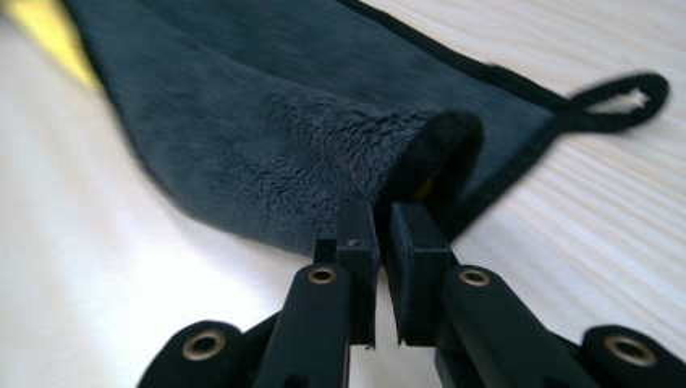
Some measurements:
> Estimate the distance from the camera to the surface at (23, 298). Measure in centimetres. A rough figure will do. Leave out the unit.
16
> If you measured from the camera, how much farther would the surface at (261, 46) be than the surface at (508, 189) (centimetres)? A rough figure will do. Leave out the unit.
7
> Give an estimate of the distance between the surface at (261, 46) and the surface at (23, 298). Measure in centimetres. A rough figure will do. Leave out the unit.
19
> Estimate the distance from the camera to the surface at (75, 219). Measure in centimetres. A rough figure will do. Leave out the unit.
18
> Would the surface at (419, 25) be more than 10 centimeters from the camera in this shot? True or false?
true
> Could you estimate how far the surface at (447, 278) is from the camera (centimetres)? A rough figure will do. Leave out the unit.
7
> 40 centimeters — is the surface at (110, 83) closer than that to the camera? True or false?
true
